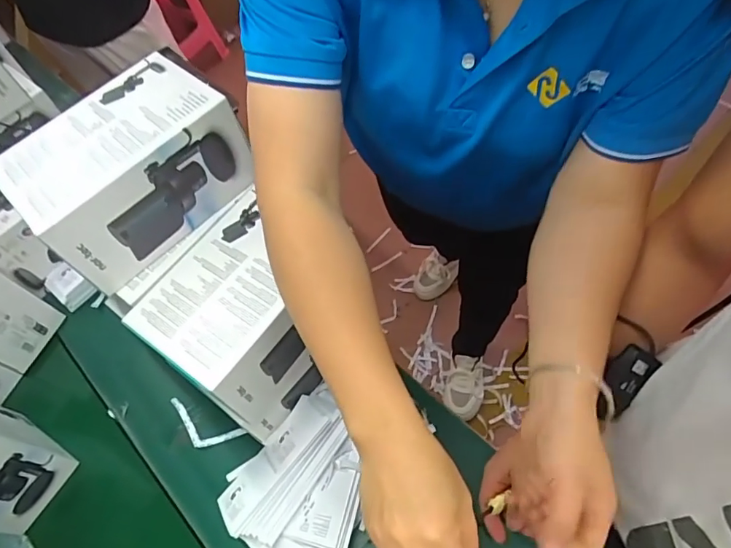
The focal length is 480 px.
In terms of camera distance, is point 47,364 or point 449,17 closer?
point 449,17

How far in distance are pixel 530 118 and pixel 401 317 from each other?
4.004 ft

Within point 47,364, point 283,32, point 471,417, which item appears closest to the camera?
point 283,32

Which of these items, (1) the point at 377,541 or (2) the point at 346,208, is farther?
(2) the point at 346,208

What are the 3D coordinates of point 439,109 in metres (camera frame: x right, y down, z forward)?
(0.064, -0.144, 0.442)

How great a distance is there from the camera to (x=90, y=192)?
46.0cm

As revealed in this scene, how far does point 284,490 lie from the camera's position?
561 millimetres

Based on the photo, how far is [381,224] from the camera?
1718mm

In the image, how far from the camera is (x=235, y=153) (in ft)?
1.824

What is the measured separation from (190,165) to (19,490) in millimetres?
488

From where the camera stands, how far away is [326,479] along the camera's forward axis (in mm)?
582

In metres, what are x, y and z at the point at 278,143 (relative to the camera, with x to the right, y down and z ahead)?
(-0.067, -0.097, 0.371)

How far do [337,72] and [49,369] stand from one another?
74.8 cm

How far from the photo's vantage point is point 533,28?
35.2 centimetres

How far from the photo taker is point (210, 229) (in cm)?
57.1

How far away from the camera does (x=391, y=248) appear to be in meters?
1.797

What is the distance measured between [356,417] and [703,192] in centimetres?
28.9

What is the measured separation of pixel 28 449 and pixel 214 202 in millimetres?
413

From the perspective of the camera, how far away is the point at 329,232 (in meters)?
0.380

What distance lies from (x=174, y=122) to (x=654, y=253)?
18.62 inches

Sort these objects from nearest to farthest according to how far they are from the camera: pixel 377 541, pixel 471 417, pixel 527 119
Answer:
pixel 377 541 → pixel 527 119 → pixel 471 417

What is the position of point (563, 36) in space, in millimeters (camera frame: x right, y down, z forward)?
(137, -163, 354)

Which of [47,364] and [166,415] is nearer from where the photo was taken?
[166,415]
